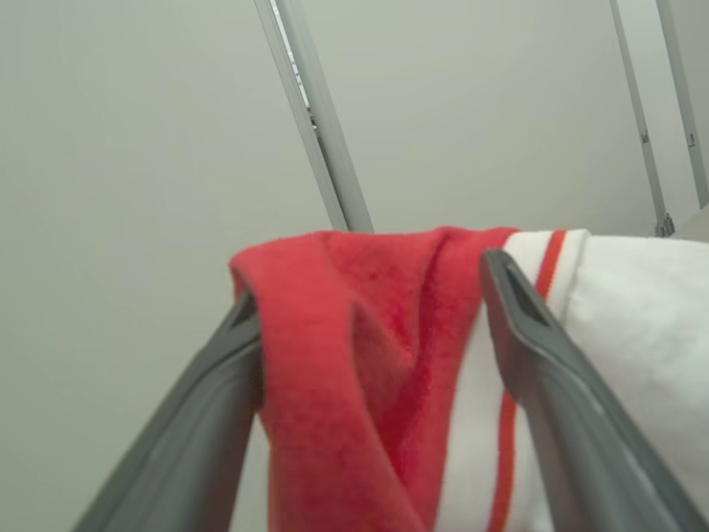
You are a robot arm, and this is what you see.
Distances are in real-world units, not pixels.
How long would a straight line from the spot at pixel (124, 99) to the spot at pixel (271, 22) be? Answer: 24.7 centimetres
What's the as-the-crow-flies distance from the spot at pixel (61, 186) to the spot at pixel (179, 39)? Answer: 24.5 centimetres
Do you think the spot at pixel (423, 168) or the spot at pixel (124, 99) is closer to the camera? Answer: the spot at pixel (124, 99)
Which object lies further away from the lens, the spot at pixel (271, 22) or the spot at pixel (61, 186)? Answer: the spot at pixel (271, 22)
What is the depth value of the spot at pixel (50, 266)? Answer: 57.7 centimetres
